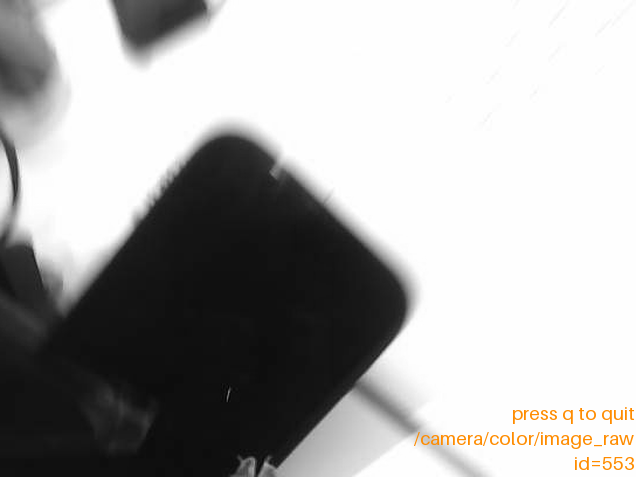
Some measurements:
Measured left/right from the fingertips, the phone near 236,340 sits 0.02m to the left.
